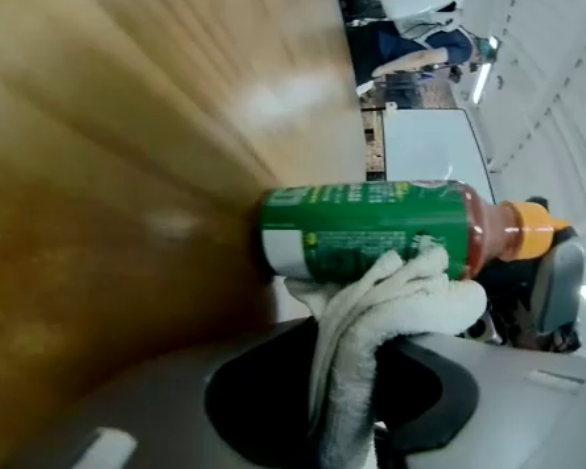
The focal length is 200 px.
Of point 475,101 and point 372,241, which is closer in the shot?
point 372,241

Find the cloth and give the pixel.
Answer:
(382,307)

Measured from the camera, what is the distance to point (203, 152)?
7.8 cm

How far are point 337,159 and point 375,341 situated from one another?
0.854ft

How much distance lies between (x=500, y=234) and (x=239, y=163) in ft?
0.45

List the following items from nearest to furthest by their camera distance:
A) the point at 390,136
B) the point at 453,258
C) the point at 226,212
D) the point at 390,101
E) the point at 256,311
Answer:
the point at 453,258
the point at 226,212
the point at 256,311
the point at 390,136
the point at 390,101

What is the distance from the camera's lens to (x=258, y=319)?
0.12 m

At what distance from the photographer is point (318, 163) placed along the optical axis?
0.673 feet

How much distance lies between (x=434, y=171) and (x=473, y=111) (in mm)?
3206

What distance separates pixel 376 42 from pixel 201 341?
1413 millimetres

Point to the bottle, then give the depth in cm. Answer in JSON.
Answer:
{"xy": [366, 226], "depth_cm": 8.1}

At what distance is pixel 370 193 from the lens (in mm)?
85

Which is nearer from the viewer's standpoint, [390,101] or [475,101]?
[475,101]

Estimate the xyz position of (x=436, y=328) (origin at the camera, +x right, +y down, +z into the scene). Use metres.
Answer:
(0.057, 0.040, 0.065)

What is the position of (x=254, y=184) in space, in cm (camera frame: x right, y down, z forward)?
(-2.2, -2.8, 11.1)

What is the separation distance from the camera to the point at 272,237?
0.10 metres

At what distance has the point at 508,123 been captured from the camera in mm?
1665

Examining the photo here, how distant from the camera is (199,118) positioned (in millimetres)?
73

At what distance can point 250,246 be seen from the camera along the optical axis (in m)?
0.11
